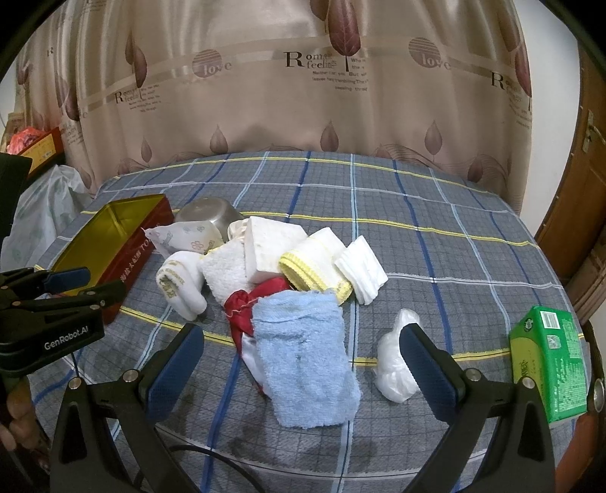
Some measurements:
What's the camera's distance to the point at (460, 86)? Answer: 34.4 centimeters.
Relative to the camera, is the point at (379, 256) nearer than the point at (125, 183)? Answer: Yes.
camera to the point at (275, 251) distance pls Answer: 23.6 centimeters.
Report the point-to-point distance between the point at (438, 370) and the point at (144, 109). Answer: 78.8 centimeters.
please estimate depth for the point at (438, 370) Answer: 6.7 centimeters.
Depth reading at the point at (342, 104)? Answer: 43.7 centimeters.
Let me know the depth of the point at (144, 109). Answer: 45.5 centimeters.
